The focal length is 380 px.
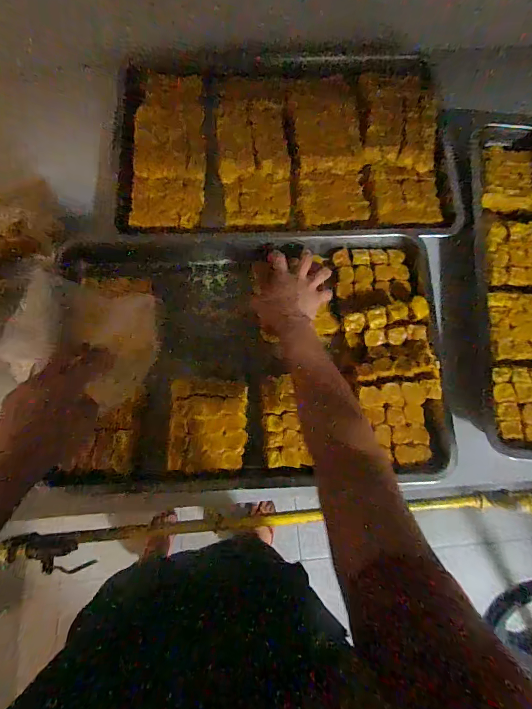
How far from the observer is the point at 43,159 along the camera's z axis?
0.724m

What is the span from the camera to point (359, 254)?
0.628m

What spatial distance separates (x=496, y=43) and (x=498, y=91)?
2.80 inches

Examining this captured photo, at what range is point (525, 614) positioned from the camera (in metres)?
1.243

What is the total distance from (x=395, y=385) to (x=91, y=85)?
76.9 cm

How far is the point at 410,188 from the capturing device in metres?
0.668

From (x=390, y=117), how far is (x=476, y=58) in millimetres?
179

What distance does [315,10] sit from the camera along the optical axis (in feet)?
2.274

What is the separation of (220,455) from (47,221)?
19.36 inches

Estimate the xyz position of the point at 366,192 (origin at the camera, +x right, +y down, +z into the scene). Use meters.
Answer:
(0.175, -0.280, 0.665)

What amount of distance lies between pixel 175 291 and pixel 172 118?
1.016 feet

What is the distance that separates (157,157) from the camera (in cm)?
65.7

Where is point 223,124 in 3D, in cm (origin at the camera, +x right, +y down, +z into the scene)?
(-7.5, -40.2, 67.0)

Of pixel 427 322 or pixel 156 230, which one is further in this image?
pixel 156 230

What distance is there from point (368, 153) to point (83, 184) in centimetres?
55.8

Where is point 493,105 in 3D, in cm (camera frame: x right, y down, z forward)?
(41.6, -45.5, 70.2)

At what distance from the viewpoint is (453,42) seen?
668 millimetres

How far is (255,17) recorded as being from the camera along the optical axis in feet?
2.336

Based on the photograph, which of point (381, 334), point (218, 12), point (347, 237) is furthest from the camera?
point (218, 12)

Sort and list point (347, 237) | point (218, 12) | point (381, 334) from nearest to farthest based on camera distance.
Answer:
point (381, 334)
point (347, 237)
point (218, 12)

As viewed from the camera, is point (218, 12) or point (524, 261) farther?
point (218, 12)

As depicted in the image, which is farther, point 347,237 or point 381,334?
point 347,237

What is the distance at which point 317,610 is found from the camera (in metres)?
0.474
